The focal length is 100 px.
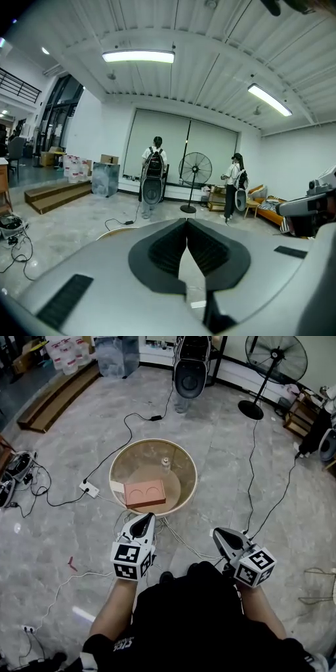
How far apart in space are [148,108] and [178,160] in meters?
1.95

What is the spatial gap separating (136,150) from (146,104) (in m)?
1.46

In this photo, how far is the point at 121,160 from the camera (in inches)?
116.66

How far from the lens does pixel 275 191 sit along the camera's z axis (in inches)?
78.76

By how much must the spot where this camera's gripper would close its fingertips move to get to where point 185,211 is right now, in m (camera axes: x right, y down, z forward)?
(0.380, 1.029, 2.211)

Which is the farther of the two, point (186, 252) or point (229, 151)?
point (229, 151)

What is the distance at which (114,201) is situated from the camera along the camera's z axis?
2310 mm

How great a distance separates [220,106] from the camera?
2392mm

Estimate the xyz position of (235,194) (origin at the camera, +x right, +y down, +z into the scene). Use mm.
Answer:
(1516, 619, 1914)

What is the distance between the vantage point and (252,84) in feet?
3.25

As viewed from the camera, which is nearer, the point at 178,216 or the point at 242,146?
the point at 178,216

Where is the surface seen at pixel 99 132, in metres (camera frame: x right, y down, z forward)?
(-2.249, -1.118, 2.924)

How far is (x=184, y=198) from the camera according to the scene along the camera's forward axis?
295.1 cm

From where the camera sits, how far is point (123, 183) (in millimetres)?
2965

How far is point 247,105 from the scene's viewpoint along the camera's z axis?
1.87m

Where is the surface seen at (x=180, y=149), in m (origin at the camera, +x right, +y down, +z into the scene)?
(0.374, -0.571, 3.095)

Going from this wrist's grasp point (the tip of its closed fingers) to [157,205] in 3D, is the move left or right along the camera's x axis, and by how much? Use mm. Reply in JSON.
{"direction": "left", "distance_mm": 307}

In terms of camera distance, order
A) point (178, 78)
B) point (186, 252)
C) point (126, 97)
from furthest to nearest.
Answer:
1. point (126, 97)
2. point (178, 78)
3. point (186, 252)

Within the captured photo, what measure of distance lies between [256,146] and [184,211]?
346.8cm

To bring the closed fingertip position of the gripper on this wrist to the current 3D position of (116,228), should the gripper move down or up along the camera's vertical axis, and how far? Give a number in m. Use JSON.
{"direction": "down", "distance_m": 0.881}

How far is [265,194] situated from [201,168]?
2.35 metres

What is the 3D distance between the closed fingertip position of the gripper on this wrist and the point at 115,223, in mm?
1872

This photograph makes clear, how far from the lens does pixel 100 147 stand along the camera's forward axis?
9.642ft

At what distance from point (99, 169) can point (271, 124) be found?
5392 mm

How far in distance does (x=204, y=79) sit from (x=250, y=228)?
3.47m

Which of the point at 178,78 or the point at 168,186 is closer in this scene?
the point at 178,78

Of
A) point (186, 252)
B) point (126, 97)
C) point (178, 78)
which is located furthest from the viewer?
point (126, 97)
